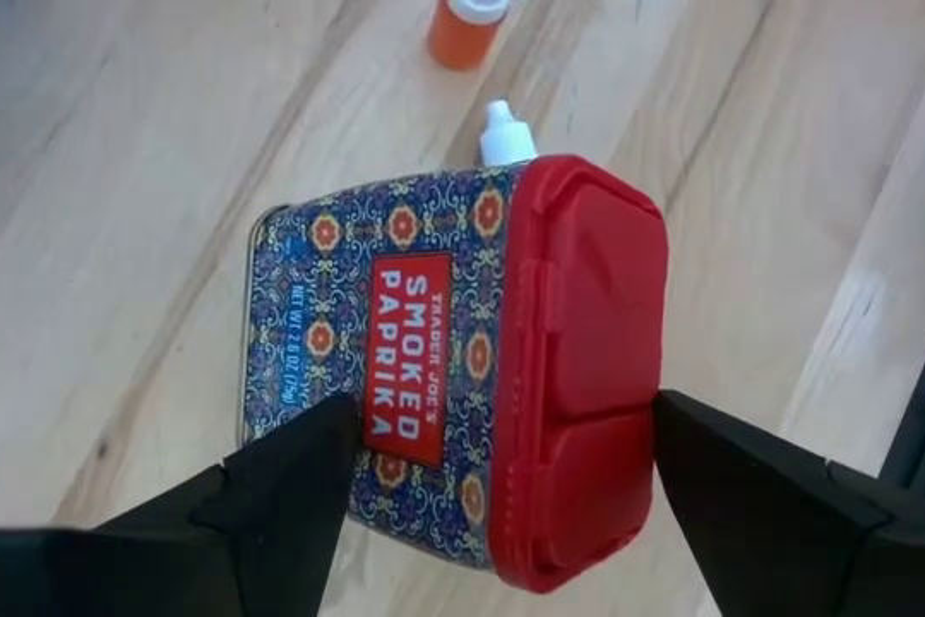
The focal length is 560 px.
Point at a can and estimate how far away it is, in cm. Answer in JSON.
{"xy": [453, 371], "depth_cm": 9.1}
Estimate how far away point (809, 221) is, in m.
0.188
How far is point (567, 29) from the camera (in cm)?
17.3
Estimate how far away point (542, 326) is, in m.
0.083
